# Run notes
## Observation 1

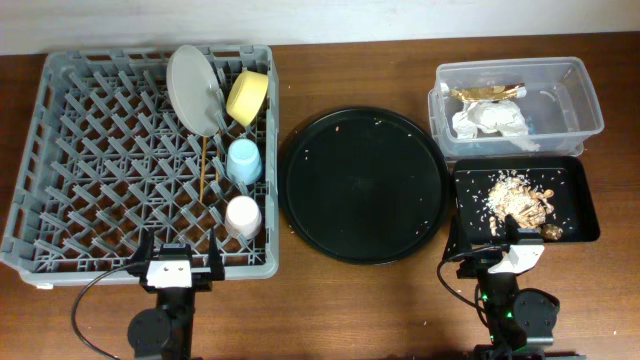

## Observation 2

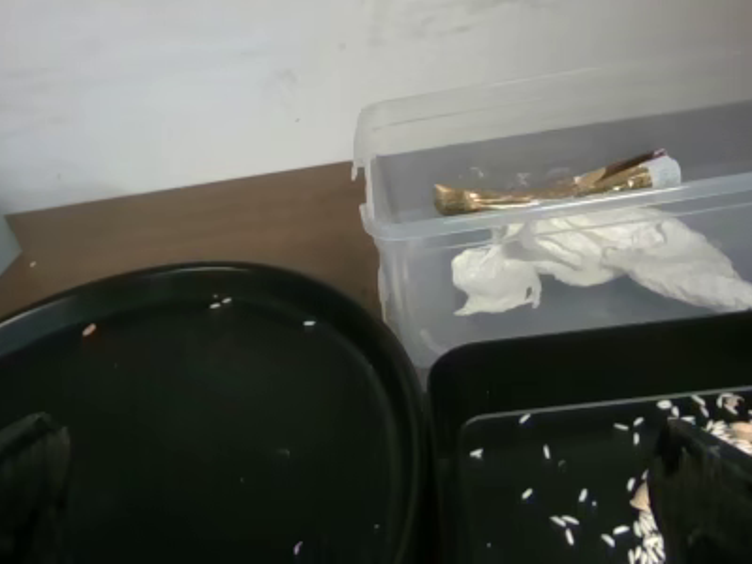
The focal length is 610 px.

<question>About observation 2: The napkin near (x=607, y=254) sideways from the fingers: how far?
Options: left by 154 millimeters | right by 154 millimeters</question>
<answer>right by 154 millimeters</answer>
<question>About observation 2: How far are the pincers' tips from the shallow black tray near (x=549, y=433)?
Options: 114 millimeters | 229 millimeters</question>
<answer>229 millimeters</answer>
